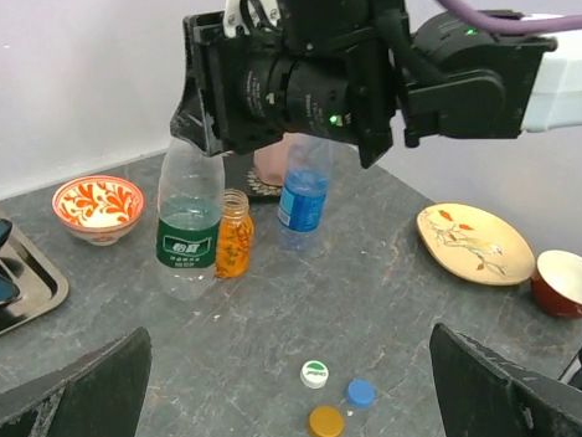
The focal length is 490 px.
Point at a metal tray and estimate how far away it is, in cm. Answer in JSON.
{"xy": [20, 261], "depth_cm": 61.9}
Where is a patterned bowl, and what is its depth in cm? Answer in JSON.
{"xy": [99, 207], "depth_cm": 68.8}
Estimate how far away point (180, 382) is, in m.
0.543
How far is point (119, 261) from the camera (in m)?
0.653
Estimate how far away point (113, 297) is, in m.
0.610
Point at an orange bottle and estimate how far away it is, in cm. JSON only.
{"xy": [235, 240], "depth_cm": 62.2}
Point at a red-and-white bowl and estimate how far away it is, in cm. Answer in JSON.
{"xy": [571, 288], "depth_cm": 74.8}
